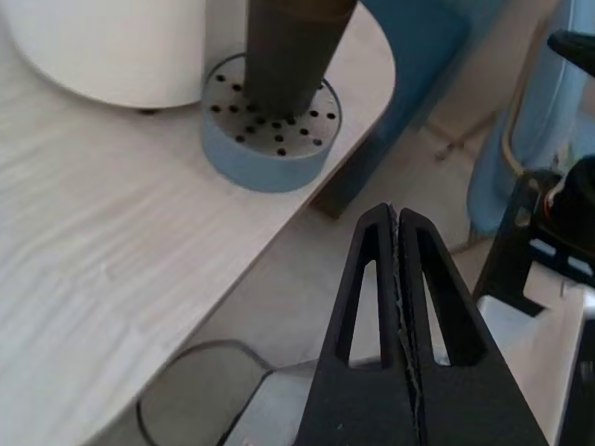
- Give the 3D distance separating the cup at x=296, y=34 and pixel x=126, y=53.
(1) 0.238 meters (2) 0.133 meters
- (2) 0.133 meters
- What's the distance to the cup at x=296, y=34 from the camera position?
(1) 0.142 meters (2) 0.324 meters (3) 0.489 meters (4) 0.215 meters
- (2) 0.324 meters
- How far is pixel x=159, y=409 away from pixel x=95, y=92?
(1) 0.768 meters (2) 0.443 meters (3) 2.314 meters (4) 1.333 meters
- (1) 0.768 meters
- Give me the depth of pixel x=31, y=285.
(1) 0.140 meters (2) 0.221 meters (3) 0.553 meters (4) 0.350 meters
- (4) 0.350 meters
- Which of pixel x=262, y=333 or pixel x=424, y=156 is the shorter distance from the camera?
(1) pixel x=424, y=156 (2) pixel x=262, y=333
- (2) pixel x=262, y=333
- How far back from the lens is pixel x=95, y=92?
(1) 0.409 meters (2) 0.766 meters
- (1) 0.409 meters
